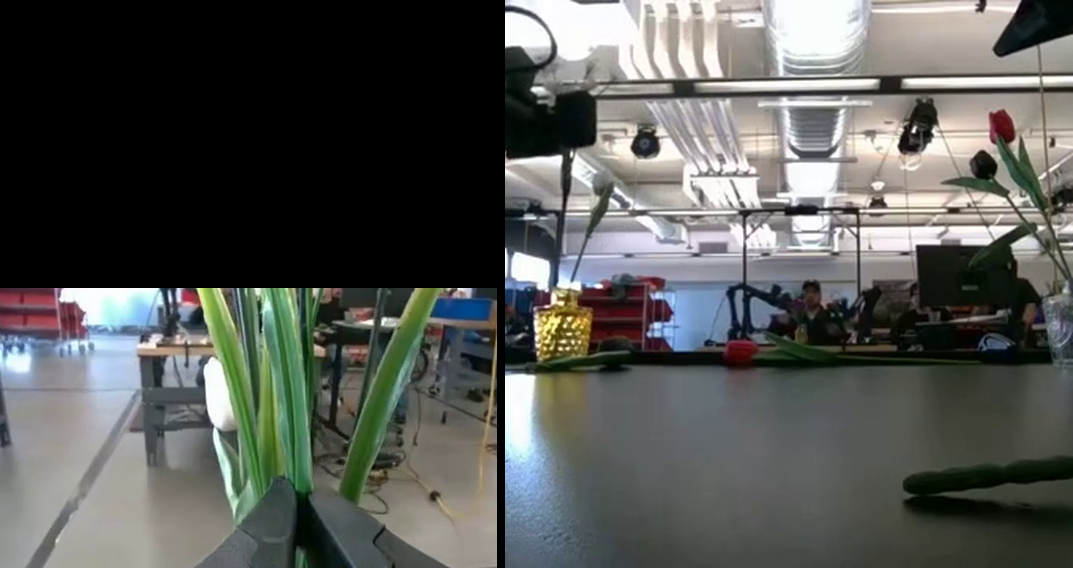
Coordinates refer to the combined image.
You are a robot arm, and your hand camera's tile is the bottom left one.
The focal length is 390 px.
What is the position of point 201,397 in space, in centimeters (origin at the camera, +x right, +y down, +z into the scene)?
(-30.8, -20.3, 264.3)

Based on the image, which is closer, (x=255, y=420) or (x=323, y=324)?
(x=255, y=420)

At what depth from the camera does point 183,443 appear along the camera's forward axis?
3122 mm

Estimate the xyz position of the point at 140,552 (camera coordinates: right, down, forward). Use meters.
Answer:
(-0.505, 0.583, 1.855)

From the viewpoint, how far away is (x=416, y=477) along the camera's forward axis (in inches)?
103.93

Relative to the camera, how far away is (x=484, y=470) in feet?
8.980

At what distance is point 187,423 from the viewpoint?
2811 millimetres

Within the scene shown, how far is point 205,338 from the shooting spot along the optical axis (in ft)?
8.795

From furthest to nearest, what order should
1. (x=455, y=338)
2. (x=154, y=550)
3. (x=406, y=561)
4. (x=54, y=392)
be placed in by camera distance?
1. (x=54, y=392)
2. (x=455, y=338)
3. (x=154, y=550)
4. (x=406, y=561)

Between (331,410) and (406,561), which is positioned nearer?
(406,561)

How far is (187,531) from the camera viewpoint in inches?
79.47

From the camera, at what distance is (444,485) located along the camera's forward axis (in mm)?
2542

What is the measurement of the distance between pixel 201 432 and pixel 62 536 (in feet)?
5.203

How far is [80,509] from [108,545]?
0.412 metres

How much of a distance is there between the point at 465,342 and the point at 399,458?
191.1 centimetres

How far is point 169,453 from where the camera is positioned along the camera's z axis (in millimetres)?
2938

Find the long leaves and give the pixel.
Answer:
(273, 387)

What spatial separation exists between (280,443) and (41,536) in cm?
218.2
